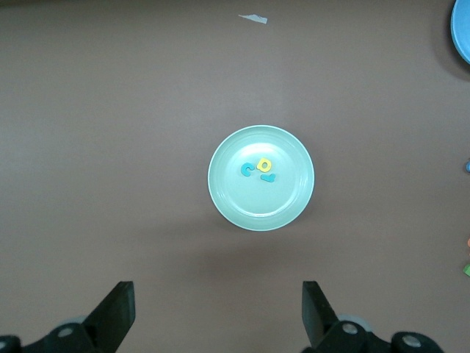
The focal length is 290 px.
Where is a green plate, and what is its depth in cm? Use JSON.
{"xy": [261, 174], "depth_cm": 54.9}
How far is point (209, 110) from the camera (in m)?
0.55
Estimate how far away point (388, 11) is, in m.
0.53
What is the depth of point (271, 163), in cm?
54.8
